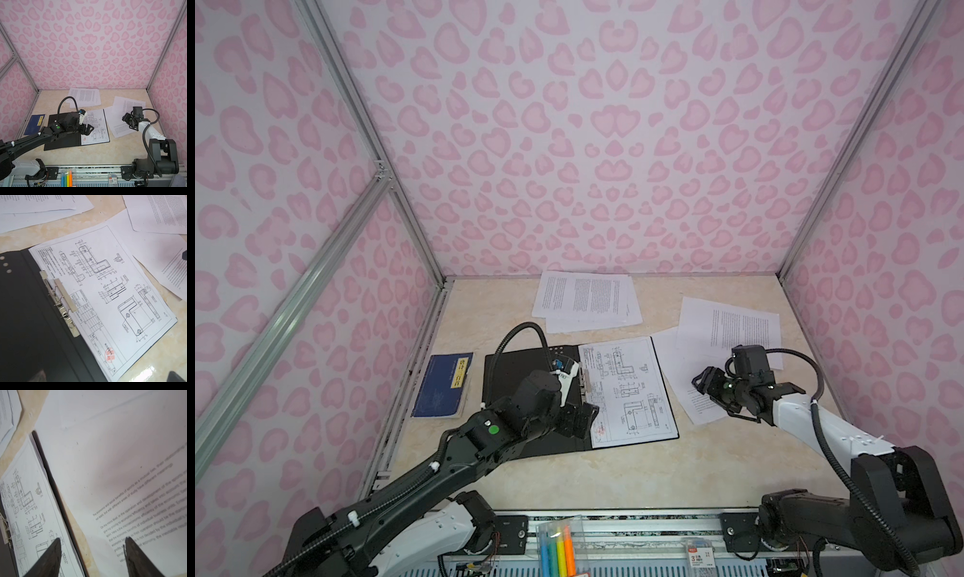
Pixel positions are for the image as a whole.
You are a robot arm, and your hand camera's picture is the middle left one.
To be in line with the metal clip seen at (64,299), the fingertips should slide 73 millimetres left.
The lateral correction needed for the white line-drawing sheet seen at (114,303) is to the right.
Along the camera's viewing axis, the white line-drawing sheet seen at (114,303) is 276 millimetres out.
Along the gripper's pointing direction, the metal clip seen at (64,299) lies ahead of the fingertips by 155 millimetres.
